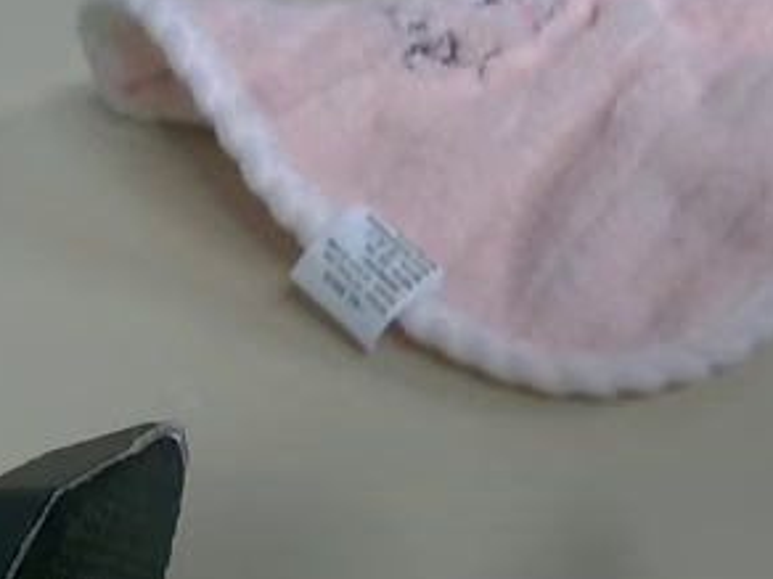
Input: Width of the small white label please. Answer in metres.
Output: 0.023
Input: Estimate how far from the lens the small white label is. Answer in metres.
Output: 0.215
